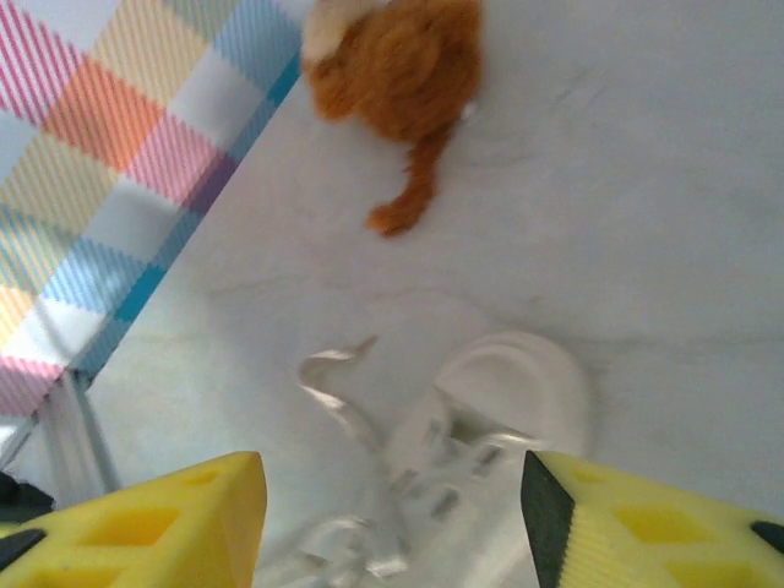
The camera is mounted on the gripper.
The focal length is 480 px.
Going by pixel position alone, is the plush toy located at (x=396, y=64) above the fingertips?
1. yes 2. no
1.
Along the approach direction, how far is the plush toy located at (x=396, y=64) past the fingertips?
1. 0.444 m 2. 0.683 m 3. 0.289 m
3.
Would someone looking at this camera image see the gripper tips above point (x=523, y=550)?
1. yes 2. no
1.
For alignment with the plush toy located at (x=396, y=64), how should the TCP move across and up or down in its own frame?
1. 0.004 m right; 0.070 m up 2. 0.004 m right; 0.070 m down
1.
